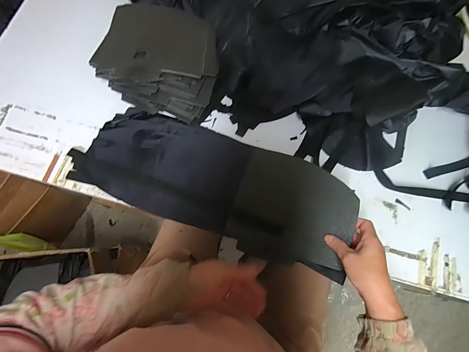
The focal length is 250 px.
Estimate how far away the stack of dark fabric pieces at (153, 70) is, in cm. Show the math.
Endpoints: (91, 55), (213, 88)
True size ~ 27.5 cm
Size in the image = sqrt((213 - 91)**2 + (88 - 55)**2) = 126 px
Distance = focal length * true size / size in the image = 250 * 27.5 / 126 = 54.6 cm
